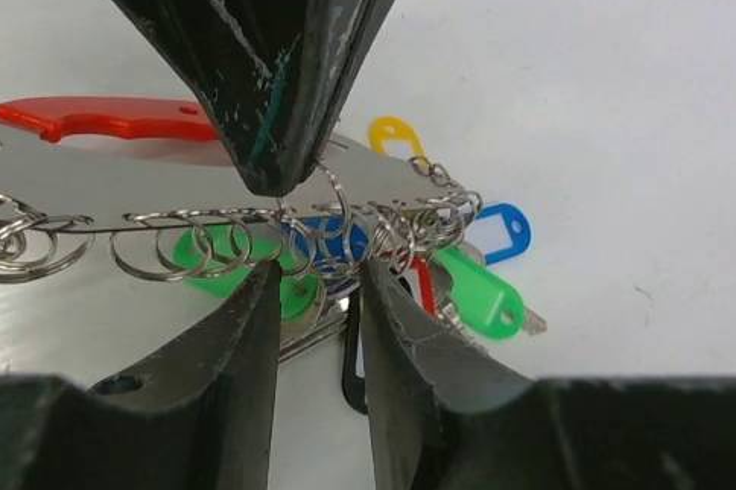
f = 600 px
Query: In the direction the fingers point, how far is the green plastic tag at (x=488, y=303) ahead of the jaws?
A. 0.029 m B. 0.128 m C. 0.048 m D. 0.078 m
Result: A
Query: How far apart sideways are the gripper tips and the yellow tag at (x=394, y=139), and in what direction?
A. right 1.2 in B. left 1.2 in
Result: A
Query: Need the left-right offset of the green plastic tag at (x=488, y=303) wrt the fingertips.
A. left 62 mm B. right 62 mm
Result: B
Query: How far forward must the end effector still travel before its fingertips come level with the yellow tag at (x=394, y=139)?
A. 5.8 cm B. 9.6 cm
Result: B
